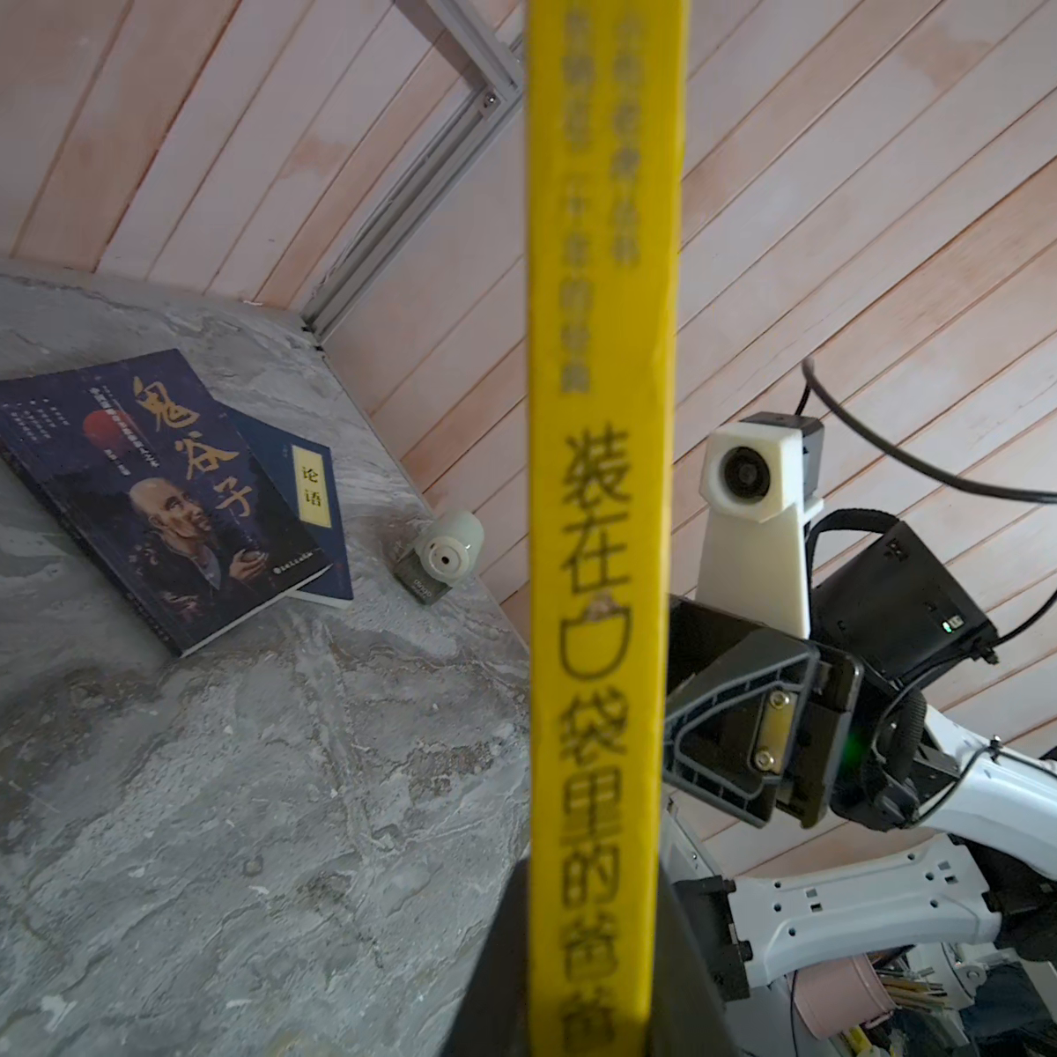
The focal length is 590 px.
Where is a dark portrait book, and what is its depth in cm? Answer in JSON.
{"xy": [121, 442], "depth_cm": 42.3}
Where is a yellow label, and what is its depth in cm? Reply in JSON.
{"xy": [602, 46], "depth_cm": 4.4}
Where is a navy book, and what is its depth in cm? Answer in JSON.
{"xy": [291, 456], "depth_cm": 57.2}
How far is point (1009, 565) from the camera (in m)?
0.672
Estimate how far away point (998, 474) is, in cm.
65.6
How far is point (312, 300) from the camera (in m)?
0.769
